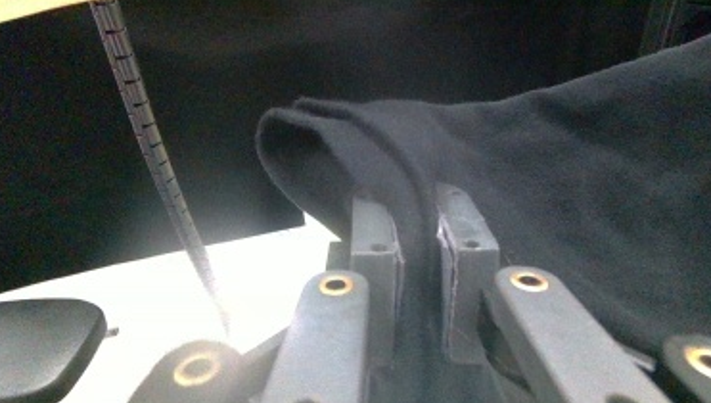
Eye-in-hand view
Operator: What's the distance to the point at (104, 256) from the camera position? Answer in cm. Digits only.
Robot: 126.0
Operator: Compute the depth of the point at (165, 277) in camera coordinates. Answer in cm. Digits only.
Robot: 145.6
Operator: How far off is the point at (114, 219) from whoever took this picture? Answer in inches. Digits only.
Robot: 47.6
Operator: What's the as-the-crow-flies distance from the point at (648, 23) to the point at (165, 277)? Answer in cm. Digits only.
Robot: 170.2
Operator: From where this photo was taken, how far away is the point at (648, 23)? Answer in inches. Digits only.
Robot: 44.9
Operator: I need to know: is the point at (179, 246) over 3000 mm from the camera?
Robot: no
